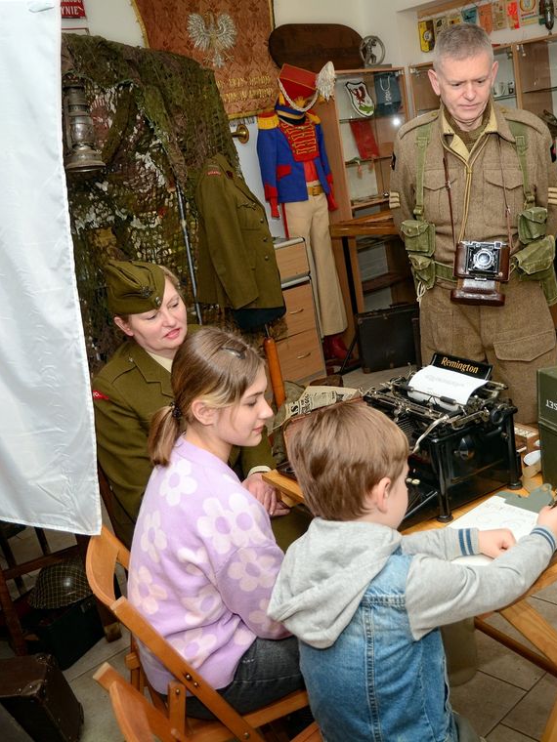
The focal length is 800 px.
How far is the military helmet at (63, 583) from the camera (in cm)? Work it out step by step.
Edges: (28, 594), (87, 578)
True size ≈ 21.4 cm
Apparent size = √((87 − 28)² + (594 − 578)²) = 61 px
Depth = focal length × true size / apparent size = 800 × 21.4 / 61 = 280.7 cm
